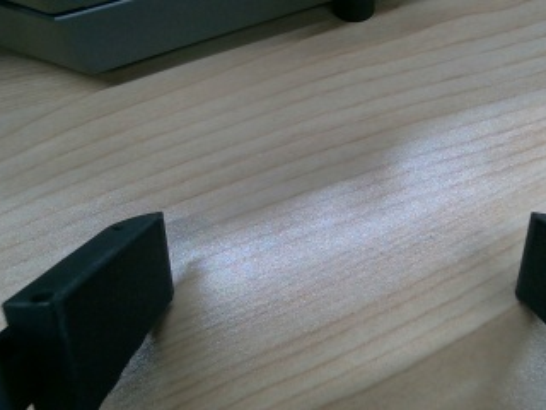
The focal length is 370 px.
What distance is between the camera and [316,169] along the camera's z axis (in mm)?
118

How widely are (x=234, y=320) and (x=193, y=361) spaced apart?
0.044 ft

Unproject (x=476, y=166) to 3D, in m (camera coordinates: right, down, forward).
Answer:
(0.066, -0.012, 0.113)

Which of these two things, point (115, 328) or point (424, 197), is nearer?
point (115, 328)

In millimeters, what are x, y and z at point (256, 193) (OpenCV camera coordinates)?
(-5, -3, 115)

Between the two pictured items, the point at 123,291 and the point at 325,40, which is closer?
the point at 123,291

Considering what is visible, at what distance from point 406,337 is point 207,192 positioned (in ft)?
0.231

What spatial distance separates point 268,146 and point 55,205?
2.66 inches

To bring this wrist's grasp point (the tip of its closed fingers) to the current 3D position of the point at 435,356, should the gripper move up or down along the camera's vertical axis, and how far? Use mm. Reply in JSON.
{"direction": "down", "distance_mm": 30}

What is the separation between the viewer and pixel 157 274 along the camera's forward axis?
0.082 metres

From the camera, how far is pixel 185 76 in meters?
0.142

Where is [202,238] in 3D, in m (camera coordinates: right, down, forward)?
(-0.020, 0.010, 0.109)

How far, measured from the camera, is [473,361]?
0.087 meters

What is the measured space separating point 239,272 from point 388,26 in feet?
0.385

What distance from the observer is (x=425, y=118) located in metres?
0.124

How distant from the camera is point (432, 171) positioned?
0.374 feet

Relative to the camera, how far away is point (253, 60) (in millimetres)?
144

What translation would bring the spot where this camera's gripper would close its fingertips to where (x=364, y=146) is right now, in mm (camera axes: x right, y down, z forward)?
(10, -27, 9)

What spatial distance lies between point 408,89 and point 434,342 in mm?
88

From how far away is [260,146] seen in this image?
0.406 ft

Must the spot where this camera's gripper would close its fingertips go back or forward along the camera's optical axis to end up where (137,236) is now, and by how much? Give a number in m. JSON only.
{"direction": "back", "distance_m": 0.036}

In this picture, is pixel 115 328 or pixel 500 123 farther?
pixel 500 123

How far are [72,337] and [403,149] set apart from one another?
10.2cm

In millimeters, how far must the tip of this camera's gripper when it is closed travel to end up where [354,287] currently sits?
20

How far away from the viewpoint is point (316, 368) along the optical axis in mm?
90
